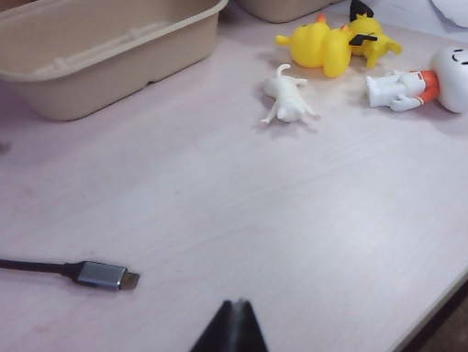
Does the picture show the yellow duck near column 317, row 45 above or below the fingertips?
Above
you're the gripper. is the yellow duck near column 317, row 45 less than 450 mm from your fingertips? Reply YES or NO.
YES
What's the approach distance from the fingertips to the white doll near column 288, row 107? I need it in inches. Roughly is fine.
About 8 in
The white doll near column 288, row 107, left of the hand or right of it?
Right
